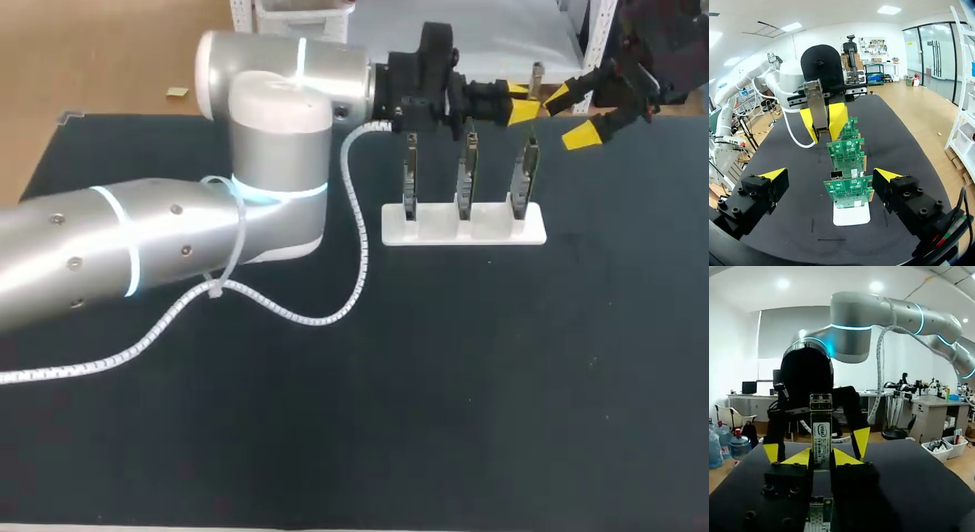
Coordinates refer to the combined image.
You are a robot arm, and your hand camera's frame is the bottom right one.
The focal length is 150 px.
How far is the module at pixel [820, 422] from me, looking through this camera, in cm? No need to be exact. Somewhere near 10 cm.
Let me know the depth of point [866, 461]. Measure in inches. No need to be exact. Point [866, 461] sits about 18 in away.
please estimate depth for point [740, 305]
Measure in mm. 2000 mm or so.
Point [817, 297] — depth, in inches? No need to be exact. The depth is 91 in.
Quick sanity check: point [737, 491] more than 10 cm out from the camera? Yep.
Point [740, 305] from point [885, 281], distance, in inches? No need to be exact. Looks like 109 in.
